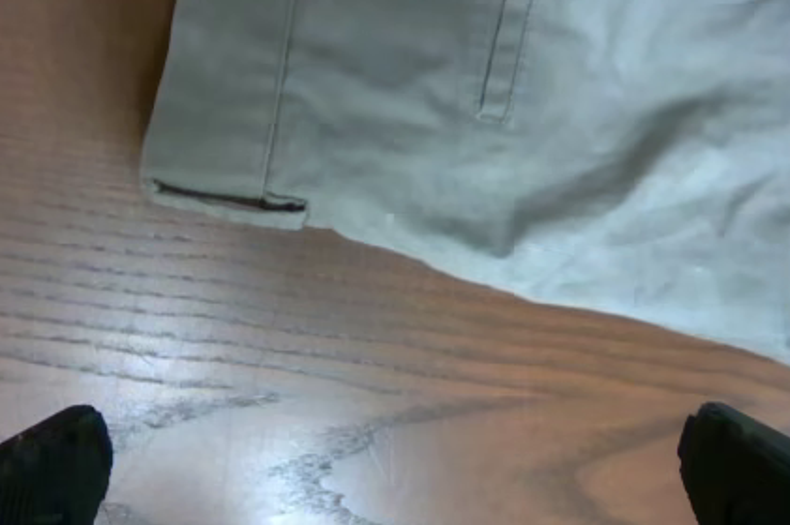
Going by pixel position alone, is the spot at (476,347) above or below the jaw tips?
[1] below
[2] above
[2] above

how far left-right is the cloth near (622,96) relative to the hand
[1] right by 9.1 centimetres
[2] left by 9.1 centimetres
[1] right by 9.1 centimetres

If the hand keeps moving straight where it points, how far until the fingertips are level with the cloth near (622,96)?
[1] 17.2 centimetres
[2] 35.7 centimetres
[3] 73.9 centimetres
[1] 17.2 centimetres

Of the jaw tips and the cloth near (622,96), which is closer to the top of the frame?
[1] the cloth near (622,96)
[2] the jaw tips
[1] the cloth near (622,96)

